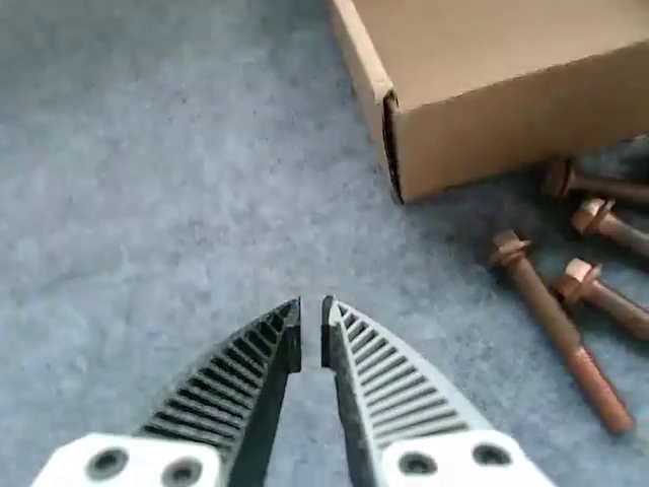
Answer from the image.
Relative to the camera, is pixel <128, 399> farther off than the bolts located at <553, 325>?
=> Yes
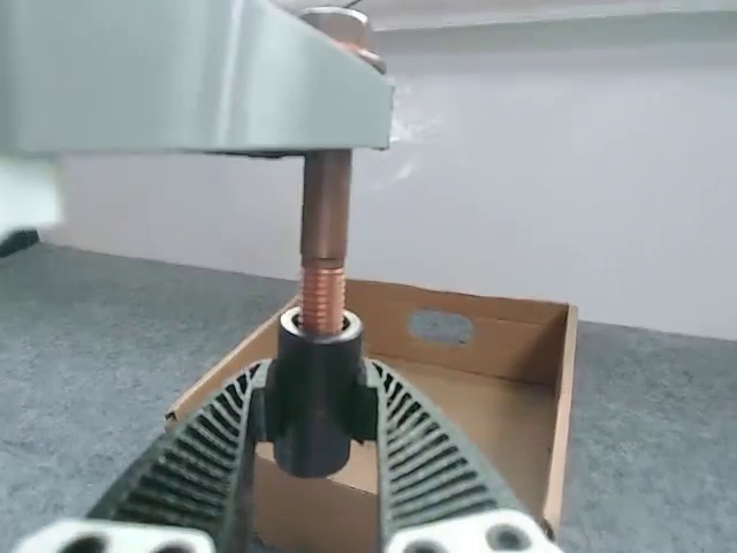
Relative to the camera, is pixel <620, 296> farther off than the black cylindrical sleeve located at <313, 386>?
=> Yes
